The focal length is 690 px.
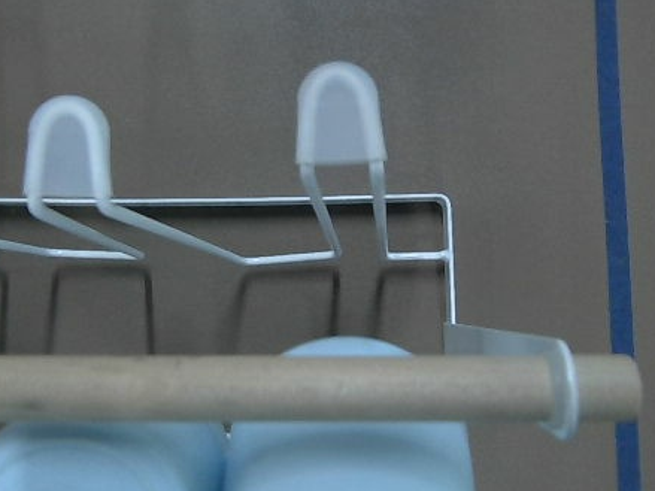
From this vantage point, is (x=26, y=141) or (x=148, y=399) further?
(x=26, y=141)

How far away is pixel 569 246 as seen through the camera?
1.021ft

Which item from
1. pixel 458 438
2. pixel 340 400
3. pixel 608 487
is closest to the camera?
pixel 340 400

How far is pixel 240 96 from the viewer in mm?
320

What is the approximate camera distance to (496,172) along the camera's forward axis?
0.315 m

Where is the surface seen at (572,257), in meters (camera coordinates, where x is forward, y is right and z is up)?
(0.311, 0.110, -0.005)

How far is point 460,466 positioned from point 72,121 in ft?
0.412

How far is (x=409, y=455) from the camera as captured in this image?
163mm

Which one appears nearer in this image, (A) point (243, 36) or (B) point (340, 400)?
(B) point (340, 400)

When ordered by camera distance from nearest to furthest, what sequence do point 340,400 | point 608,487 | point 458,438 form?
point 340,400
point 458,438
point 608,487

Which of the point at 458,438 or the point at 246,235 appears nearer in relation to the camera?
the point at 458,438

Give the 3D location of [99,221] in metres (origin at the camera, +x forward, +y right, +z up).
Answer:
(0.315, -0.105, 0.011)

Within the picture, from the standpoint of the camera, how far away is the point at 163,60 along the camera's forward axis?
1.059 ft

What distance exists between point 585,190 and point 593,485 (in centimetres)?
13.0

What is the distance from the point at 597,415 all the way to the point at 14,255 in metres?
0.267

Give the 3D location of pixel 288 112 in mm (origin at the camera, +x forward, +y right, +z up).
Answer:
(319, -18, 62)

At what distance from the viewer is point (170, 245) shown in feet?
1.030

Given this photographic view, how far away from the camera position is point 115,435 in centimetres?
15.8

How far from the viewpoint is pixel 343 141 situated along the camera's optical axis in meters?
0.160

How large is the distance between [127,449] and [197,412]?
0.095 feet

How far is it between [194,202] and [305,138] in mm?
163

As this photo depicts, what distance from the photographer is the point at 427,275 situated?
1.023 ft

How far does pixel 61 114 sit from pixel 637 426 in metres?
0.268
